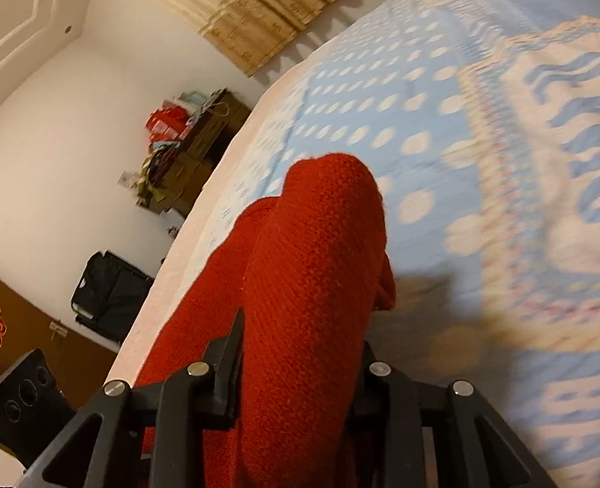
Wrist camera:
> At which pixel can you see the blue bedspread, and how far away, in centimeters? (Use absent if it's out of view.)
420,110, 26.1 cm
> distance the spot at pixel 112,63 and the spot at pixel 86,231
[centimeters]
181.7
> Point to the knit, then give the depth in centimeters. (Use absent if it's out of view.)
310,293, 7.6 cm
